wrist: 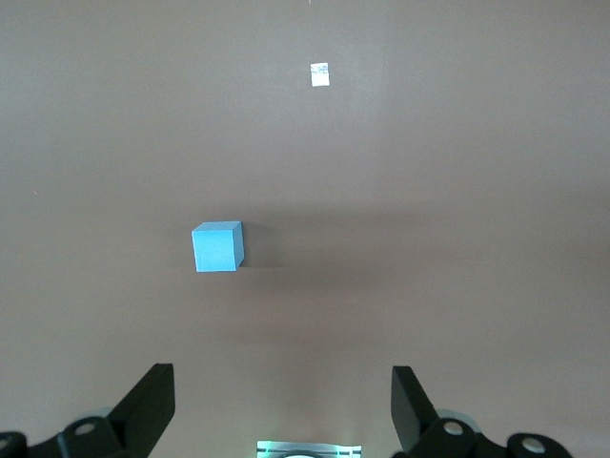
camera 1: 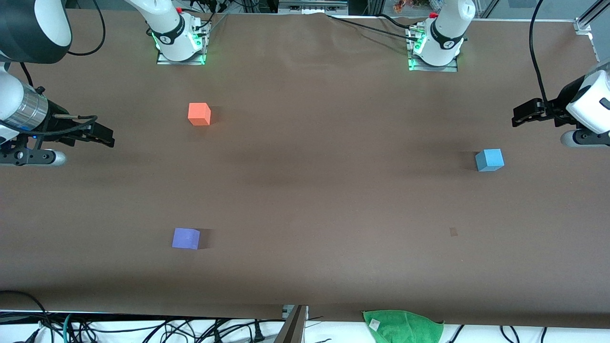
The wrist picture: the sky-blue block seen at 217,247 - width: 3.0 inches
